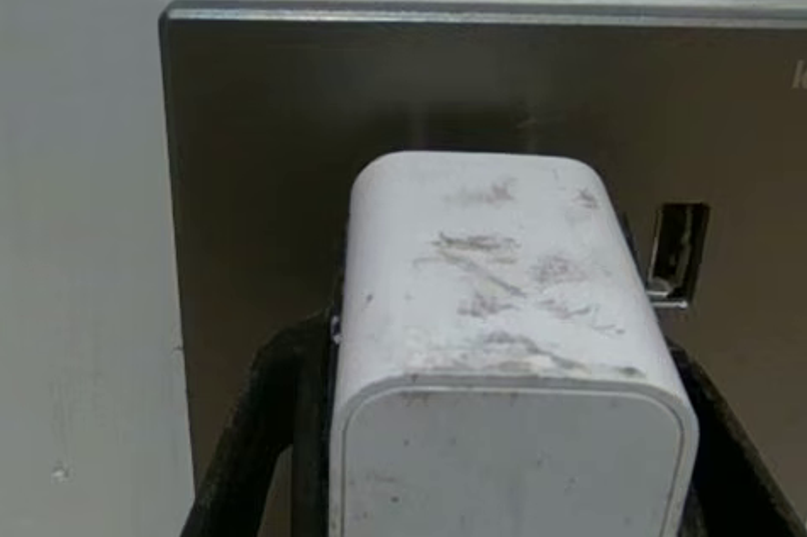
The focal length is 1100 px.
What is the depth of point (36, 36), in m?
0.132
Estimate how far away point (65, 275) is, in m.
0.146
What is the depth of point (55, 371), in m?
0.153
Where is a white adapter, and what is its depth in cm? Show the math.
Pixel: (514, 426)
Opposite edges: (330, 489), (685, 493)
Apparent span = sqrt((685 - 330)^2 + (493 - 489)^2) = 355 px
Real span: about 3.1 cm
Depth = focal length * real span / apparent span = 1100 * 3.1 / 355 = 9.6 cm
